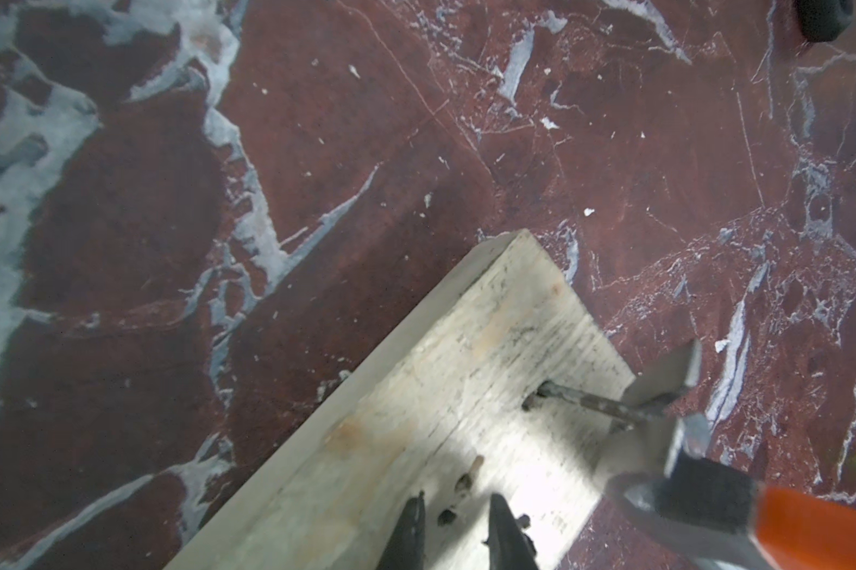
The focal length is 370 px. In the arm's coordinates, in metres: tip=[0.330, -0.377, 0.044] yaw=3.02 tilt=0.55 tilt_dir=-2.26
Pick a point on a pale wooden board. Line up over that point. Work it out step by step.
Pale wooden board: at (275, 565)
Spot straight below the gripper: (444, 494)
Error right in the image ~ -0.043 m
Error up in the image ~ -0.009 m
Image right, in the arm's axes = (cos(yaw), sin(yaw)) = (cos(3.02), sin(3.02)) = (-0.993, 0.121)
Image up, in the arm's axes = (-sin(yaw), cos(yaw)) = (-0.121, -0.993)
Move = error right * image right + error up * image up = -0.043 * (-0.993, 0.121) + (-0.009) * (-0.121, -0.993) = (0.044, 0.004) m
Goal = tip + move = (0.330, -0.377) + (0.044, 0.004) = (0.374, -0.373) m
Distance to move = sqrt(0.044**2 + 0.004**2) = 0.044 m
Already lined up (within 0.02 m)? 0.044 >= 0.02, so no
